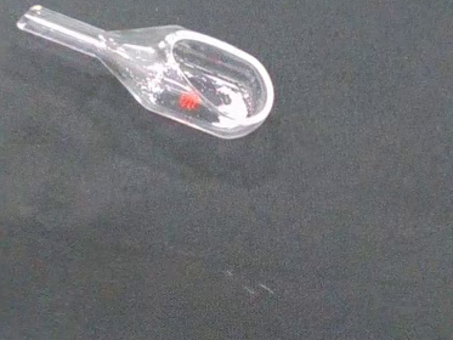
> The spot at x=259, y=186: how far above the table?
0 millimetres
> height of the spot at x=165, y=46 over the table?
25 millimetres
